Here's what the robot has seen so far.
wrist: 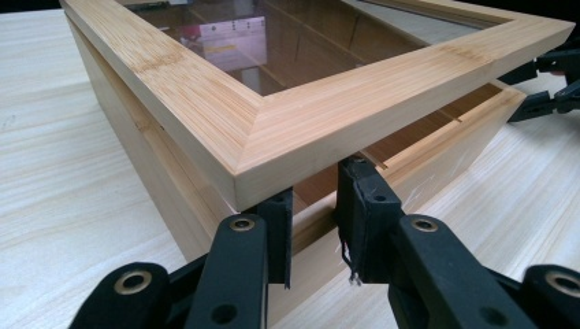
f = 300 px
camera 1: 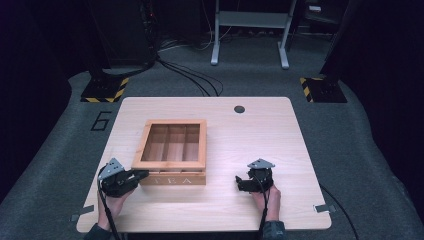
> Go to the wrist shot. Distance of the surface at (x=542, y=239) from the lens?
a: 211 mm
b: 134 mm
a
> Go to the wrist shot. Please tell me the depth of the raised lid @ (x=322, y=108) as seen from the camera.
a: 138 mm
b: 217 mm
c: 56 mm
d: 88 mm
d
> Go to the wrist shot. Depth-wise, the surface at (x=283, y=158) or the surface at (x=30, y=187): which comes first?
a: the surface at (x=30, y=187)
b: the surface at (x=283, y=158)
b
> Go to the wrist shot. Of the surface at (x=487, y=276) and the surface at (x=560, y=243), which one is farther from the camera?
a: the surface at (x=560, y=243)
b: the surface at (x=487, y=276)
a
